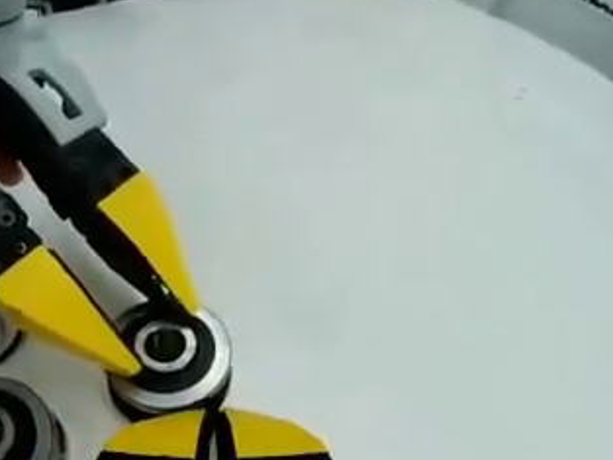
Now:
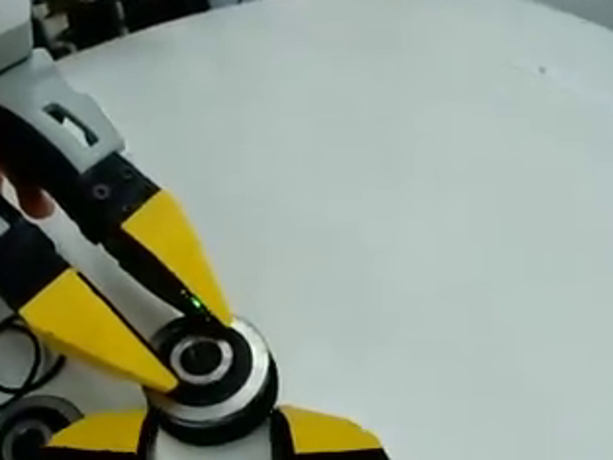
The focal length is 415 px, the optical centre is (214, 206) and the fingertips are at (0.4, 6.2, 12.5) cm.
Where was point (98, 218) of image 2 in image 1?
[76, 194]
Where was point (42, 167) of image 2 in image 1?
[20, 134]
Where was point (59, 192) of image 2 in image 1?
[34, 162]
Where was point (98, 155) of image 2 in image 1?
[80, 129]
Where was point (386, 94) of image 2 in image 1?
[368, 101]
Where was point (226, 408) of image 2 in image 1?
[188, 397]
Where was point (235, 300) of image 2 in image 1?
[203, 289]
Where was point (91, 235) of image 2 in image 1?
[60, 210]
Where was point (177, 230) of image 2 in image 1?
[153, 214]
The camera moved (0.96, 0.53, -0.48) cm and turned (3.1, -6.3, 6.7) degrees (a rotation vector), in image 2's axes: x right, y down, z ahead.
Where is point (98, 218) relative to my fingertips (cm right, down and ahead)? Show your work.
Match in image 1: (76, 194)
Lens distortion: small
Without the rotation = (76, 194) rotated by (-3.1, 6.3, -6.7) degrees = (126, 230)
Disparity in x = 126 − 98 = 28 px
Pixels from centre = 126 − 214 = -88 px
Depth = (focal length × move right − pixels from centre × move ahead) / disparity = (415 × 0.96 − (-88) × (-0.48)) / 28 = (398.4 − 42.24) / 28 = 356.16 / 28 = 12.7 cm
Right of the camera = (x − centre x) × depth / focal length = (98 − 214) × 12.7 / 415 = -3.5 cm
Down from the camera = (y − centre y) × depth / focal length = (218 − 206) × 12.7 / 415 = 0.4 cm
Offset = (right, down, depth) − fingertips = (-3.5, 0.4, 12.7) − (0.4, 6.2, 12.5) = (-3.9, -5.8, 0.2) cm
Between the fingers? no
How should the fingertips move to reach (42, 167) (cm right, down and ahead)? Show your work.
Match in image 1: (20, 134)
Lens distortion: too large to triangulate
Depth ≈ 14.3 cm
Right of the camera ≈ -6.3 cm
Down from the camera ≈ -1.5 cm
Offset = (right, down, depth) − fingertips = (-6.3, -1.5, 14.3) − (0.4, 6.2, 12.5) = (-6.7, -7.7, 1.8) cm
Between the fingers? no
